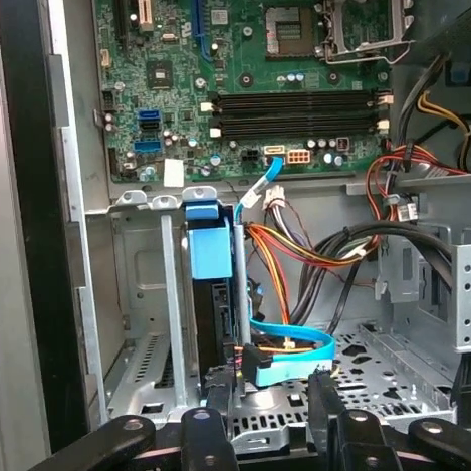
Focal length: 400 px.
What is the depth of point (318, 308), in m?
0.371
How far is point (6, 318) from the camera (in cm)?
35.6
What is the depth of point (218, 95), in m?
0.324
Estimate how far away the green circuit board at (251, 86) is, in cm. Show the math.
True size ≈ 24.4 cm
Edges: (102, 89), (389, 85)
Size in the image = √((389 − 102)² + (89 − 85)²) = 287 px
Depth = focal length × true size / size in the image = 400 × 24.4 / 287 = 34.0 cm
